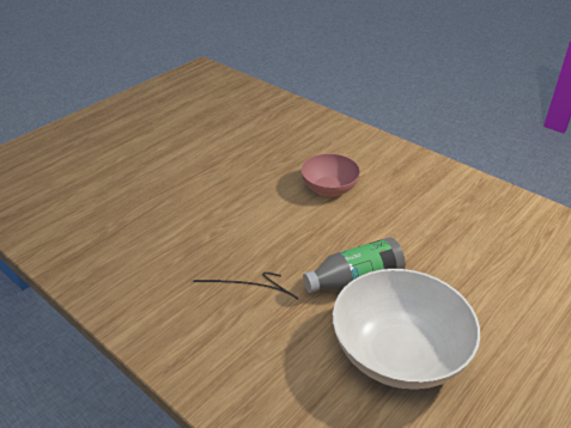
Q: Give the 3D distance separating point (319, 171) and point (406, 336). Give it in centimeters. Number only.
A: 39.4
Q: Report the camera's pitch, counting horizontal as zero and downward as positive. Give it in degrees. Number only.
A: 40
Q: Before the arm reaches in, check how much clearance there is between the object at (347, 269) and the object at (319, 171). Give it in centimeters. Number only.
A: 14.3
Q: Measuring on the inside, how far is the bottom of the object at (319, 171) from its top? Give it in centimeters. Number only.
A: 3.7
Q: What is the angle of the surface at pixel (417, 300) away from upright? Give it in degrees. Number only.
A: 39
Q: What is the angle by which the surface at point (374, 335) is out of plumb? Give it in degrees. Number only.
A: 83
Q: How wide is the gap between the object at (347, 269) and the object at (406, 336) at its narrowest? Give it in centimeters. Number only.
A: 2.3
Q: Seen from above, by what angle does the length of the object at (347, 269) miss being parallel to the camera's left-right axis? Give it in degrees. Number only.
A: 24
